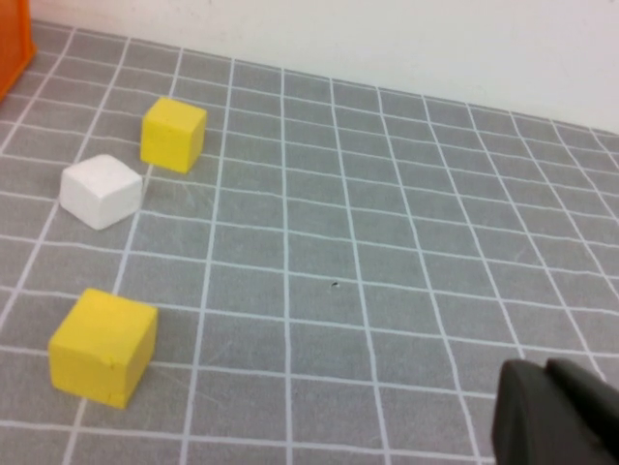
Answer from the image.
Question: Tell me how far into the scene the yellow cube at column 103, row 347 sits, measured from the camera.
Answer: Roughly 25.9 cm.

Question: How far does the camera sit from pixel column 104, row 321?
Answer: Roughly 26.9 cm.

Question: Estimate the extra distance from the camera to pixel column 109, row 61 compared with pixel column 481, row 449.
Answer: Approximately 22.1 cm.

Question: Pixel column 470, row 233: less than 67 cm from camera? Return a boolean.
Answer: true

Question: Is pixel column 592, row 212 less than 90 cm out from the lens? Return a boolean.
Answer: true

